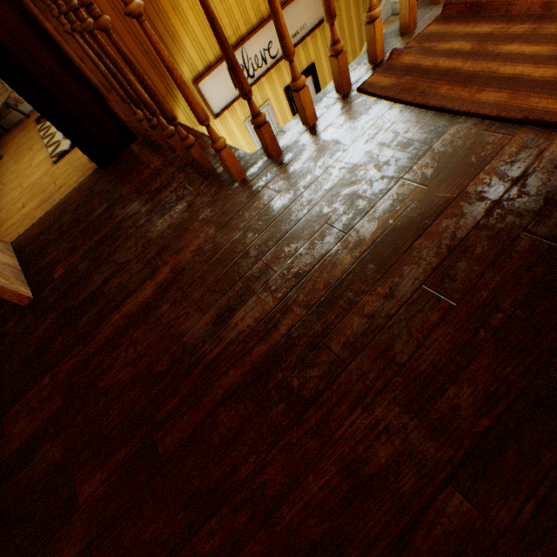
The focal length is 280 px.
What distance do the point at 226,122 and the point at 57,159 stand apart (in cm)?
227

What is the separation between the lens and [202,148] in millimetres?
2312

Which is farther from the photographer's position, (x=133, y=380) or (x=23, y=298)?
(x=23, y=298)

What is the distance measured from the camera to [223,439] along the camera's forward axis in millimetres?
1077

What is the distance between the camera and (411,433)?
87cm

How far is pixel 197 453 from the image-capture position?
3.57ft

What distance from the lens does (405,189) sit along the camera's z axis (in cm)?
133

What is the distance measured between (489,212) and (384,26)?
14.8 ft

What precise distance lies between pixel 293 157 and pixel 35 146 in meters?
5.10

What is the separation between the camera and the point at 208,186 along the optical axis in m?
1.99

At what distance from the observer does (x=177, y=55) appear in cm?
280

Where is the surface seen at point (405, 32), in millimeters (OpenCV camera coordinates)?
(904, -1754, 1987)

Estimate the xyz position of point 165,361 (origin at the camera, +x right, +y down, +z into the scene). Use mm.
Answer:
(-553, 408, 1367)

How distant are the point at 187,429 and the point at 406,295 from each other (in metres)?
1.04

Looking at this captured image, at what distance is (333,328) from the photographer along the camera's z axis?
1.13 m

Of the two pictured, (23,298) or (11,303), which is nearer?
(23,298)

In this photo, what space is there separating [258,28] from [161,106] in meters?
2.30

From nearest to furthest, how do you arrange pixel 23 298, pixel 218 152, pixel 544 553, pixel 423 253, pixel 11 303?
pixel 544 553
pixel 423 253
pixel 218 152
pixel 23 298
pixel 11 303

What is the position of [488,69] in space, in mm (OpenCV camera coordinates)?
(1100, -1096, 1458)

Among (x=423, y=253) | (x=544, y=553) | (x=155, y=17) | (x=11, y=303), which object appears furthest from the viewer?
(x=155, y=17)

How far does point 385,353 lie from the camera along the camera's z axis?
1005mm

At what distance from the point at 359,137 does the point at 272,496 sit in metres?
1.77

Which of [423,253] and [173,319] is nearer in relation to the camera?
[423,253]
